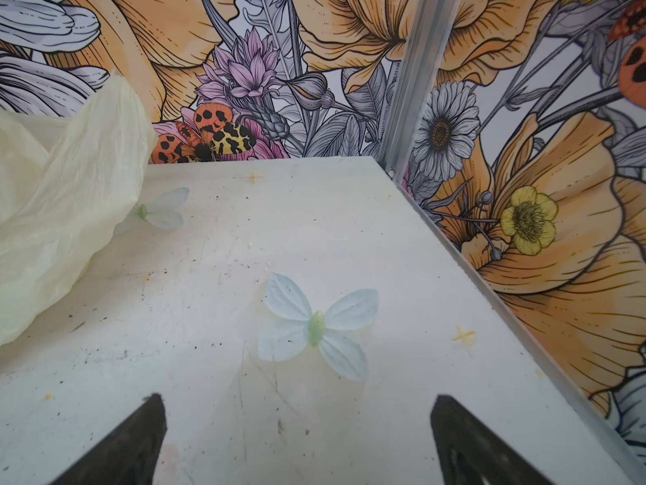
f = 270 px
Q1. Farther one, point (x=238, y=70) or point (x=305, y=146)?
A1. point (x=305, y=146)

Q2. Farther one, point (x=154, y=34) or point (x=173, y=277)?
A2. point (x=154, y=34)

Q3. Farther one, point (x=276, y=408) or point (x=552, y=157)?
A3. point (x=552, y=157)

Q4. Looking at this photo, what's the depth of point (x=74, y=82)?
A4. 0.314 m

